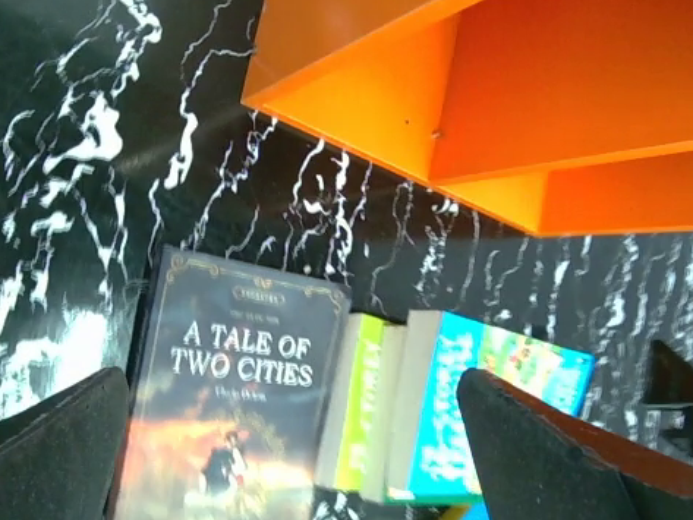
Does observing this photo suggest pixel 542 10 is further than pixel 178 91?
Yes

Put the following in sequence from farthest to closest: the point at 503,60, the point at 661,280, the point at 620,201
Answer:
1. the point at 661,280
2. the point at 620,201
3. the point at 503,60

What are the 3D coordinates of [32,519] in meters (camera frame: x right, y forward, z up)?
(-0.050, 0.084, -0.041)

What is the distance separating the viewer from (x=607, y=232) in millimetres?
537

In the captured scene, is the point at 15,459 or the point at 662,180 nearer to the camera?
the point at 15,459

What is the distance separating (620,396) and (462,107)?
1.430ft

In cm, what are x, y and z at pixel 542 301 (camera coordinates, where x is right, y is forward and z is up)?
(20.5, 61.2, -4.4)

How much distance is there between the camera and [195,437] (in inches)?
14.21

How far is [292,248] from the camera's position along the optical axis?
0.430 m

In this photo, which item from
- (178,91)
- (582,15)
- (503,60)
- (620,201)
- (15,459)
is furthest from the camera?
(620,201)

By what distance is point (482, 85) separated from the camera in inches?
18.78

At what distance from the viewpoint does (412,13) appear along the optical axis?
0.875 ft

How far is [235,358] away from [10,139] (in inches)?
7.44

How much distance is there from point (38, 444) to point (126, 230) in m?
0.288

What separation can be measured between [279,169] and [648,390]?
1.437ft

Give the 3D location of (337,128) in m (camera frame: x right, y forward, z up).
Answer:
(-0.007, 0.444, 0.100)

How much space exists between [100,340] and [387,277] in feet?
0.778

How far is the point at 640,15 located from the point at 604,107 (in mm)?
61

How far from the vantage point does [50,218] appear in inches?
12.96

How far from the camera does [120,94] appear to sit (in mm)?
355

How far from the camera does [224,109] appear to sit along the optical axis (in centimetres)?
39.8

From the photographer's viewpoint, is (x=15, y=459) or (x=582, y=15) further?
(x=582, y=15)

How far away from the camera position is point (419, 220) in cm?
50.6
